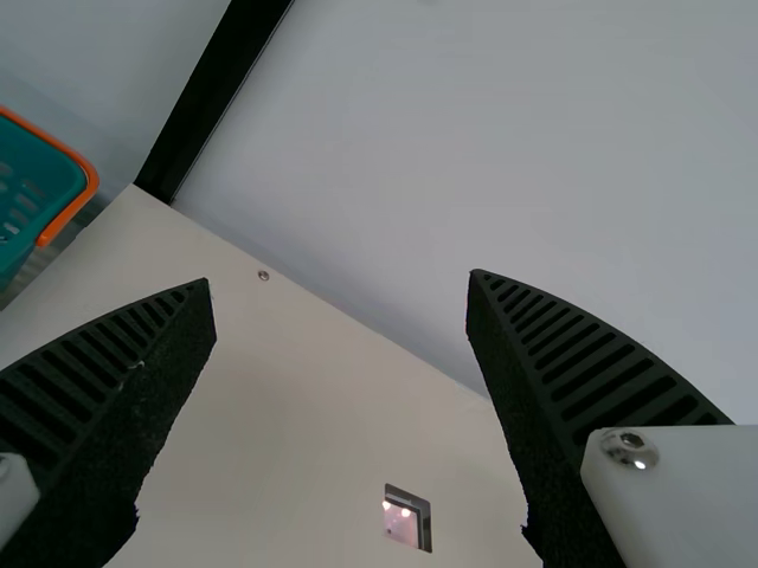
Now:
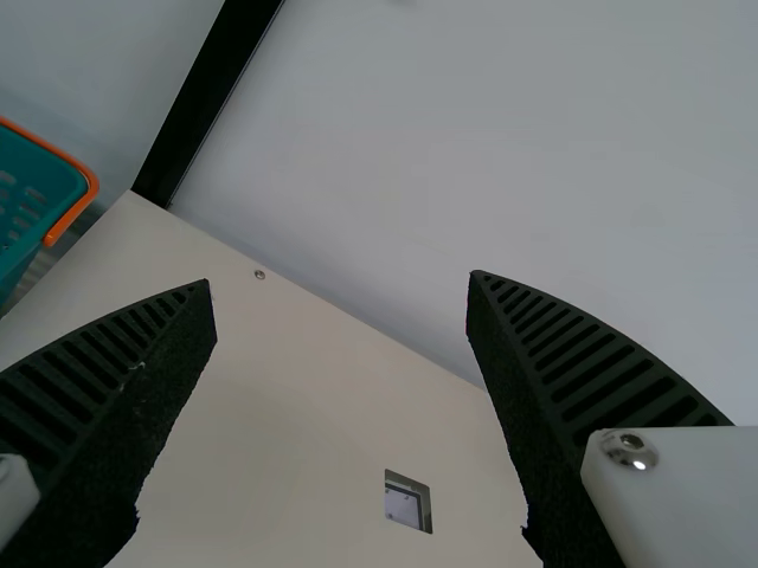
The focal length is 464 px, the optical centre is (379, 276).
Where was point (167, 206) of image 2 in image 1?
[170, 201]
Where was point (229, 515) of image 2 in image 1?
[222, 531]
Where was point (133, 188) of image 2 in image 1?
[136, 182]
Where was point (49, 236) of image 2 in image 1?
[43, 236]
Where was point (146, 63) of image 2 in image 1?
[153, 52]
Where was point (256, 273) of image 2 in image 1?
[260, 274]
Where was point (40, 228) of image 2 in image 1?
[37, 225]
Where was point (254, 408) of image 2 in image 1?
[252, 417]
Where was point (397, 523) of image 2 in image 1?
[395, 541]
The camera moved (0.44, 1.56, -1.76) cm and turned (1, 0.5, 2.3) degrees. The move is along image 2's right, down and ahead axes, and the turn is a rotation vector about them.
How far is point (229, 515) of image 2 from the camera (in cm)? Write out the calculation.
Same point in image 1: (222, 531)
Lens distortion: small
With the camera's turn undone = (222, 531) rotated by (-1, -0.5, -2.3) degrees = (227, 549)
Parallax in y = 549 - 515 = 34 px
Pixels from centre = 549 - 276 = 273 px
Depth = (focal length × move down - pixels from centre × move ahead) / parallax = (464 × 1.56 - 273 × (-1.76)) / 34 = (723.84 - (-480.48)) / 34 = 1204.32 / 34 = 35.4 cm
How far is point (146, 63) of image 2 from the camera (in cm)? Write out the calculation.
Same point in image 1: (153, 52)
Lens distortion: small
With the camera's turn undone = (153, 52) rotated by (-1, -0.5, -2.3) degrees = (141, 70)
Parallax in y = 70 - 63 = 7 px, too small to triangulate
Depth by eye ≈ 46.4 cm
